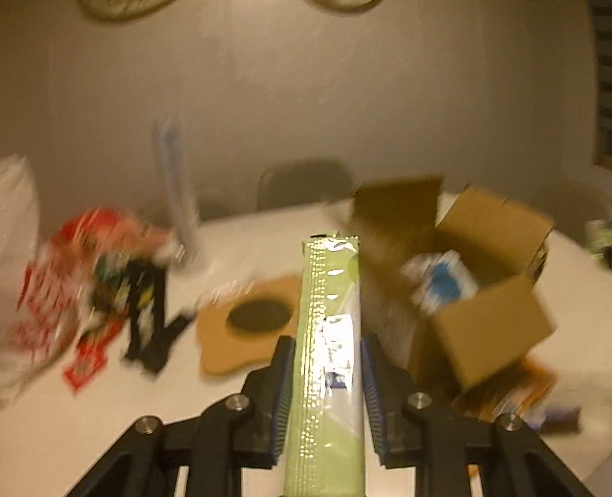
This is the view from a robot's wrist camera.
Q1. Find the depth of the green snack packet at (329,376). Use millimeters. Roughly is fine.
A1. Approximately 110 mm

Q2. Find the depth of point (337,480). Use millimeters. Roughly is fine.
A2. Approximately 78 mm

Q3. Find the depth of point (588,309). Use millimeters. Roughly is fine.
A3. Approximately 330 mm

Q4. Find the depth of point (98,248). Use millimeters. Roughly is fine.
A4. Approximately 542 mm

